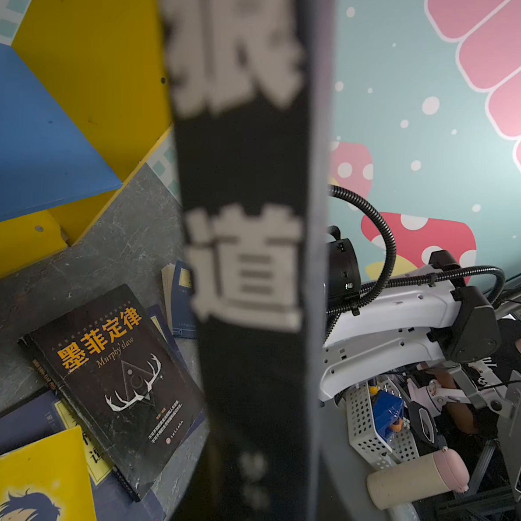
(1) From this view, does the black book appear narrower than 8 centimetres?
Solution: no
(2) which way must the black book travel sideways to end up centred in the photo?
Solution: right
